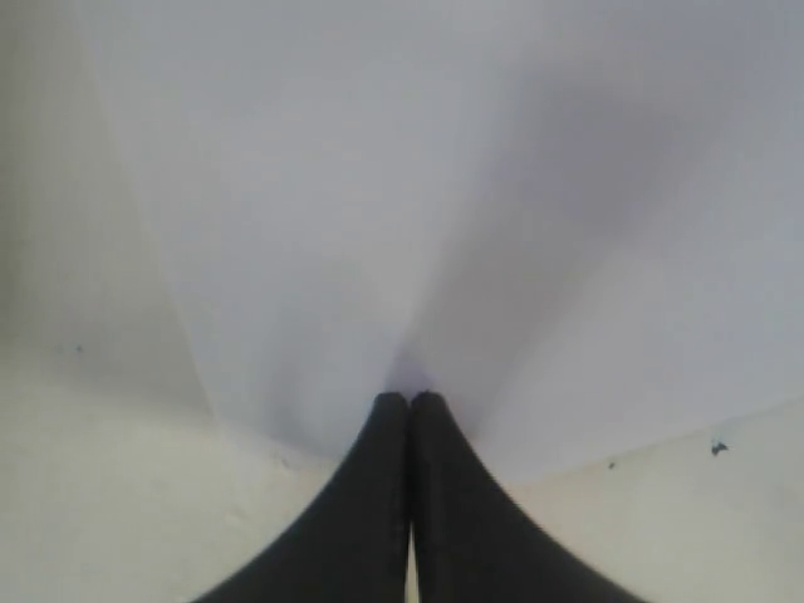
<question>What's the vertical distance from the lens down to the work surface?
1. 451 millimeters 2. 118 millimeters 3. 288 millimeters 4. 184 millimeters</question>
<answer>2.</answer>
